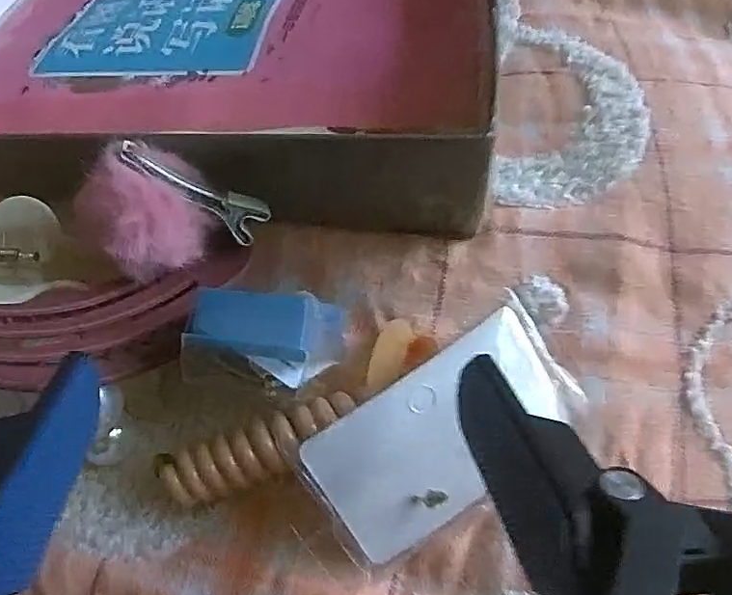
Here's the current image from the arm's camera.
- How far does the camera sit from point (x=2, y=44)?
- 27.3 centimeters.
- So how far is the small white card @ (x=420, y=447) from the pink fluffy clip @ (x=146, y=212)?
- Close to 9.2 centimeters.
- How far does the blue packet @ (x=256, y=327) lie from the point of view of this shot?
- 13.6 centimeters from the camera.
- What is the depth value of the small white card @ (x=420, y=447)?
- The small white card @ (x=420, y=447) sits about 14.0 centimeters away.
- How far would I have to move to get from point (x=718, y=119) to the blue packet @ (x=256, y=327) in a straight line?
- The distance is about 19.6 centimeters.
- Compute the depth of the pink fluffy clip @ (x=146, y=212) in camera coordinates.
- 14.6 centimeters from the camera.
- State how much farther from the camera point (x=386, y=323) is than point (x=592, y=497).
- That's about 10.1 centimeters.
